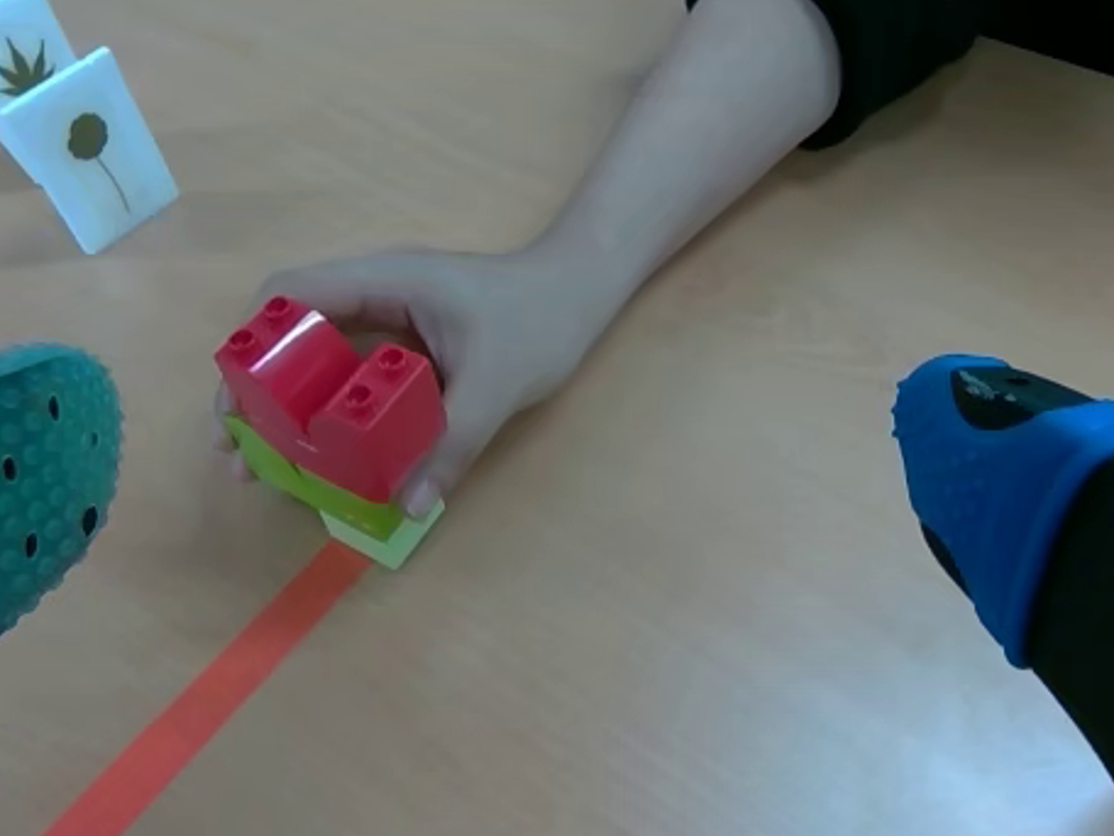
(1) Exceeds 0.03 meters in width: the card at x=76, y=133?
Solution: yep
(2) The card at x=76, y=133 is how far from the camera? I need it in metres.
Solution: 0.443 meters
